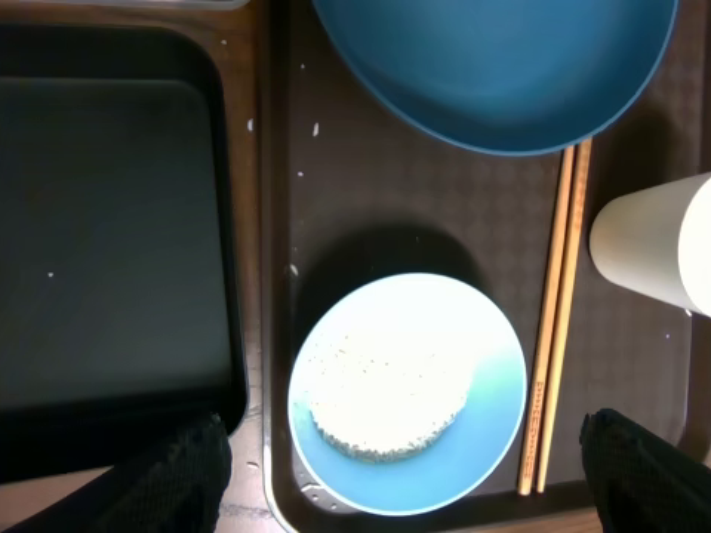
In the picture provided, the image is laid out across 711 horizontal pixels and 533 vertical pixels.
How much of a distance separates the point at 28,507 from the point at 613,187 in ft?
1.215

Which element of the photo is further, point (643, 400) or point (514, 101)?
point (643, 400)

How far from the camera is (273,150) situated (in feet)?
0.839

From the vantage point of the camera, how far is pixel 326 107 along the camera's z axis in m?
0.260

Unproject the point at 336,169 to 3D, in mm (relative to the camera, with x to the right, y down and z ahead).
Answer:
(-9, -53, 263)

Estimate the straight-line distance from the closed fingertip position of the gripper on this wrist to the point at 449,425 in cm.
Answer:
19.7

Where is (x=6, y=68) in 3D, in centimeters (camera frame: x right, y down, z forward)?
(-15.5, -8.9, 23.0)

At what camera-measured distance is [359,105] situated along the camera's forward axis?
0.263m

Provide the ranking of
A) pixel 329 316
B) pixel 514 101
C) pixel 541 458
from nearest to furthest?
pixel 329 316 < pixel 514 101 < pixel 541 458

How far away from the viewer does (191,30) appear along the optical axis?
246 millimetres

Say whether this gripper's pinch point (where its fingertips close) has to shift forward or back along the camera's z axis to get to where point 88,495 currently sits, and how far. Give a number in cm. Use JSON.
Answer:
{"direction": "back", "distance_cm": 2.8}

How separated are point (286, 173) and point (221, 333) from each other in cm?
9.0

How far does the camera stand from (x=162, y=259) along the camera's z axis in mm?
251

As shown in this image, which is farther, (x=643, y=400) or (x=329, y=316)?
(x=643, y=400)

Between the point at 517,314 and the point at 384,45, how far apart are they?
0.570 feet

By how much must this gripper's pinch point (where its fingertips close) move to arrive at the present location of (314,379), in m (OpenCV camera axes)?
(-0.029, 0.026, 0.163)

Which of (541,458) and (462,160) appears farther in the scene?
(541,458)

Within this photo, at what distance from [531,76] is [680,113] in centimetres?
11.5

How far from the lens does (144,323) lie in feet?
0.827

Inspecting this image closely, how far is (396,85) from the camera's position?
0.261 metres

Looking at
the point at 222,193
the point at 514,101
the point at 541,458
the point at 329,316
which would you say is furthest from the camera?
the point at 541,458

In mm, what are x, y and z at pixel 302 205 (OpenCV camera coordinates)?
(-27, -33, 261)

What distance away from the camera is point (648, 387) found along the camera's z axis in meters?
0.309

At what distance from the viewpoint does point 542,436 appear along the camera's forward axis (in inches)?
11.66

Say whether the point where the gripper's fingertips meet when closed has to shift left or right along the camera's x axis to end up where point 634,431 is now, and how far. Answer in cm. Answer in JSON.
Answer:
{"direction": "right", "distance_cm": 3.7}

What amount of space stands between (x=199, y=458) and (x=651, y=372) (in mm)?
319

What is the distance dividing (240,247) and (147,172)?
5.7 centimetres
